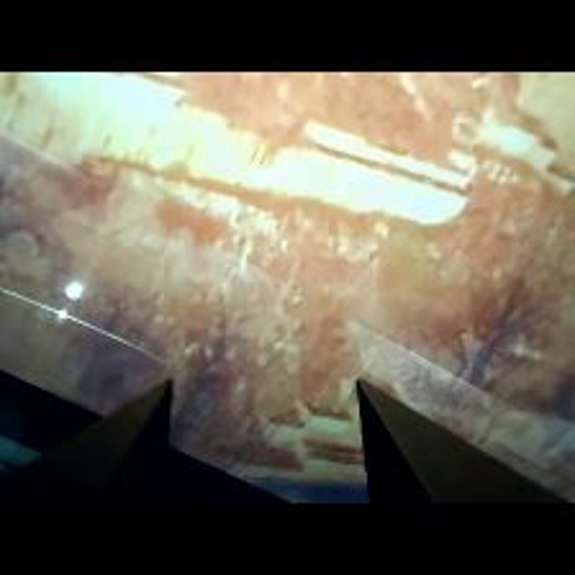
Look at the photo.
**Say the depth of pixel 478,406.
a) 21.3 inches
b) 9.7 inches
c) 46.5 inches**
b

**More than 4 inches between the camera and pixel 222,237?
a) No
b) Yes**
b

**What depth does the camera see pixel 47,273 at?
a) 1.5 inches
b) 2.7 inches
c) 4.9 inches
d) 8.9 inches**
d

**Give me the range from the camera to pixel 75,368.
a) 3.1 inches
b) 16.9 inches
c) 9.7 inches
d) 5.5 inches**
c

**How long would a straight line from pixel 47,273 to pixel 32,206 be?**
1.0 inches

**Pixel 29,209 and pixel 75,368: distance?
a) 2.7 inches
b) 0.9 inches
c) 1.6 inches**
a

